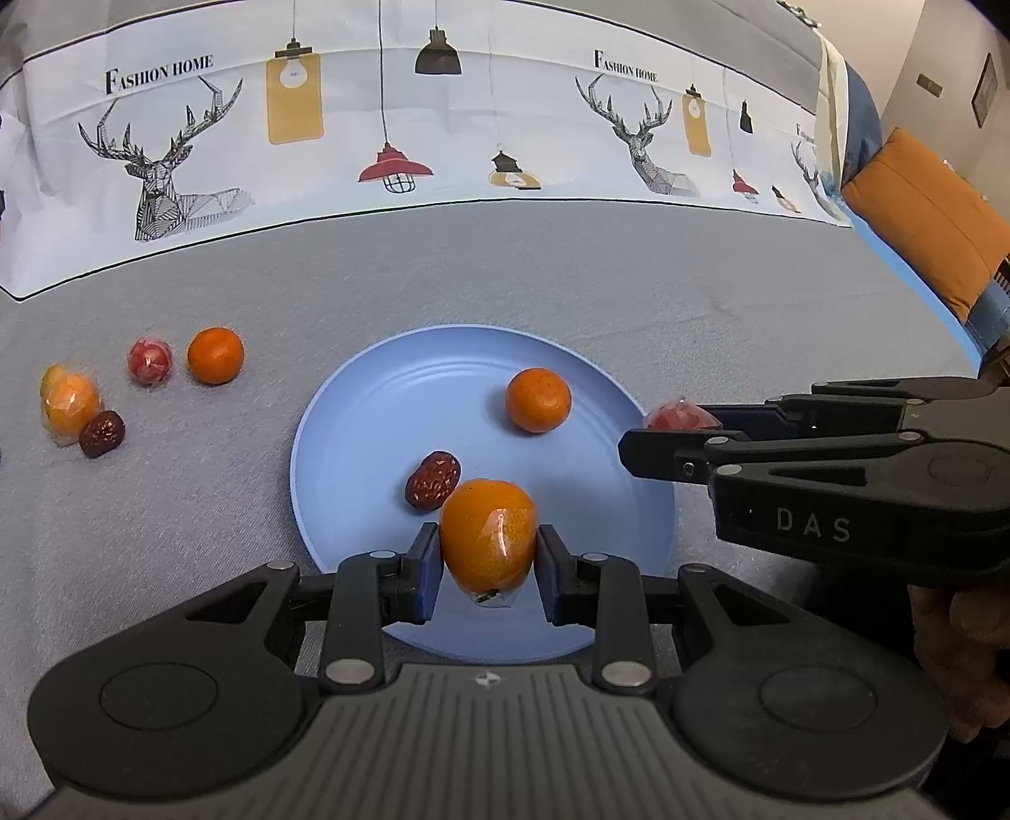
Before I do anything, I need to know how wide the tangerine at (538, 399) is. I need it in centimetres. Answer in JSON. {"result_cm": 3.9}
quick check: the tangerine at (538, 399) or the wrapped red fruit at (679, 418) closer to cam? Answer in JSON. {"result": "wrapped red fruit"}
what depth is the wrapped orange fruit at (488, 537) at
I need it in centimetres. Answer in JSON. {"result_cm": 13.7}
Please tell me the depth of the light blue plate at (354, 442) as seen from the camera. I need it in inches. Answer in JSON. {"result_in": 9.6}
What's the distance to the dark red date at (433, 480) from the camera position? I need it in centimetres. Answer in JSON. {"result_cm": 22.7}
